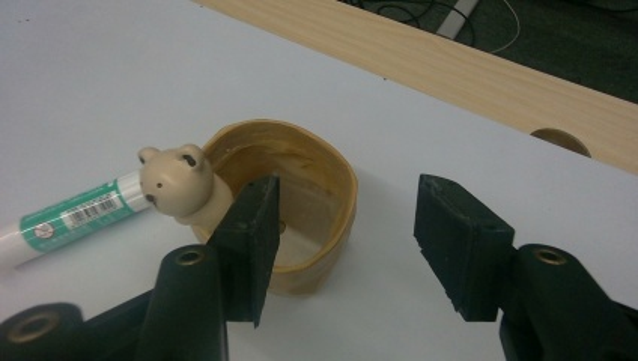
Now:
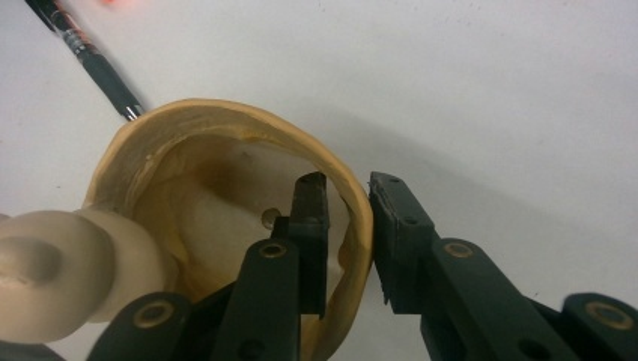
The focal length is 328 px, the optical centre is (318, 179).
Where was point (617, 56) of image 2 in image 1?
out of view
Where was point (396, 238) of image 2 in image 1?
on the gripper
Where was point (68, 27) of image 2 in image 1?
out of view
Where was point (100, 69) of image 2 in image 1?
out of view
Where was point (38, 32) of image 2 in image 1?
out of view
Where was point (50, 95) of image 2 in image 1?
out of view
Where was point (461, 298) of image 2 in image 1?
on the gripper
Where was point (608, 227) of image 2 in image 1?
out of view
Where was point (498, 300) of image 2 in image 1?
on the gripper
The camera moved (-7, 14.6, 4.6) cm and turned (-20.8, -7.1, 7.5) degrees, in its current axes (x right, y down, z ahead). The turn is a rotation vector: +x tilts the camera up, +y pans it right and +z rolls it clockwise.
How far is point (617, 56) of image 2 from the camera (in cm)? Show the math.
Match in image 1: out of view, so can't triangulate
Estimated depth ≈ 13.6 cm
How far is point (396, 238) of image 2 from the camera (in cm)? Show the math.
Match in image 1: it moves with the camera, so can't triangulate
Estimated depth ≈ 7.4 cm
